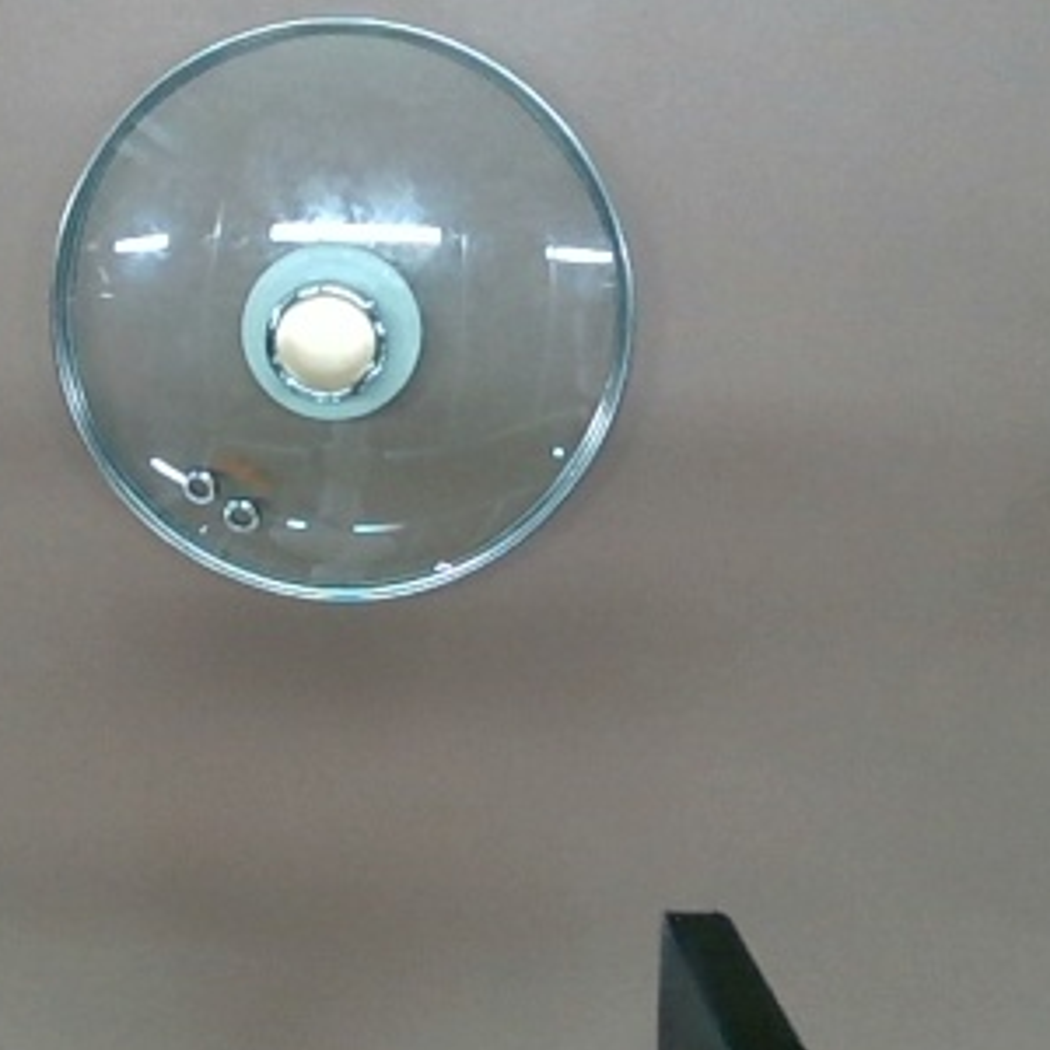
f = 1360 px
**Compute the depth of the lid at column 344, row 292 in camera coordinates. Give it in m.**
0.525 m

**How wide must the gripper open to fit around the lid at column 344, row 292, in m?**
0.237 m

